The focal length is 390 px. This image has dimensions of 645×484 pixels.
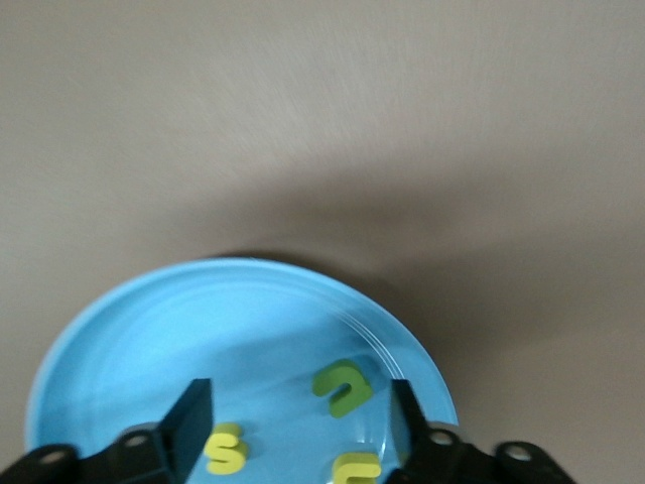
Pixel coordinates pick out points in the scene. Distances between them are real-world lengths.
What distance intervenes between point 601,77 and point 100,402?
268 mm

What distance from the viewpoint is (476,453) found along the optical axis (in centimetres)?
11.1

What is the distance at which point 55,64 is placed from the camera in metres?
0.164

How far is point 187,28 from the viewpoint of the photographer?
0.160 m

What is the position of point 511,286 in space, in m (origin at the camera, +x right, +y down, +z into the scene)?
(0.087, 0.019, 0.182)

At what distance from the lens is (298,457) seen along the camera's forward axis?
0.646 ft

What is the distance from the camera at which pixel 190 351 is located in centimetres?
18.5

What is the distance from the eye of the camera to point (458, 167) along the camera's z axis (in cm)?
17.0

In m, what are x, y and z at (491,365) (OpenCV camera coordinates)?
(0.082, 0.059, 0.191)

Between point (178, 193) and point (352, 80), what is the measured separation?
0.297 feet

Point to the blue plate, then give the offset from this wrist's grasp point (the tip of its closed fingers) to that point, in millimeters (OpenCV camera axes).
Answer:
(152, 323), offset (-69, -27, 14)

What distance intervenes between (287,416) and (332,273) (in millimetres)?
75

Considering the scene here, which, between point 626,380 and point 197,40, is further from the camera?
point 626,380

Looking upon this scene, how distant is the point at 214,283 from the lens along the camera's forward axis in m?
0.170

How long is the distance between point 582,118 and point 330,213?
0.115 m

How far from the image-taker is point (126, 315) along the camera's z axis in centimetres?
17.4
